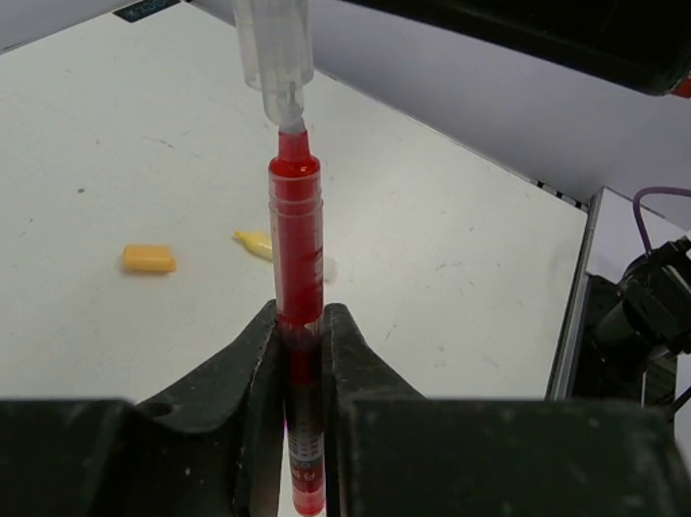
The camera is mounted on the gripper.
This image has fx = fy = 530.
Estimate the real-world distance between the spot at (649, 62) and the spot at (464, 76).
(a) 147.4 centimetres
(b) 68.2 centimetres
(c) 318.7 centimetres
b
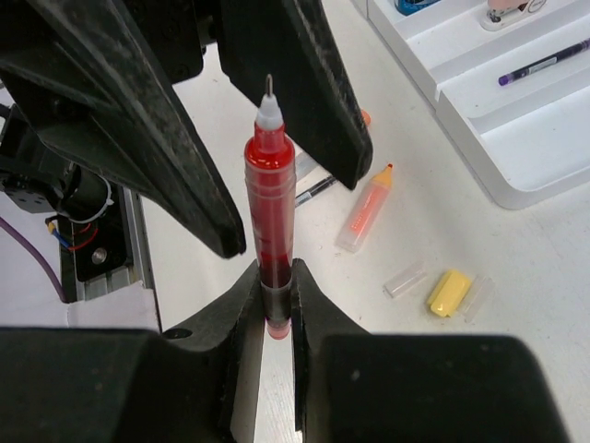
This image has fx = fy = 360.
Estimate the real-world distance between the spot at (324, 184) and the spot at (195, 360).
(a) 55.2 centimetres
(b) 36.0 centimetres
b
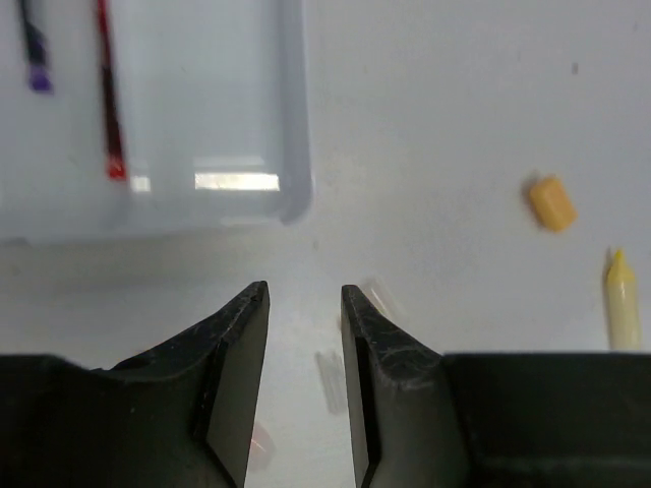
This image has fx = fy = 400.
Estimate the real-world distance between the spot at (217, 226) and the spot at (601, 79).
(a) 31.6 centimetres
(b) 141.5 centimetres
(c) 66.8 centimetres
(d) 14.9 centimetres
a
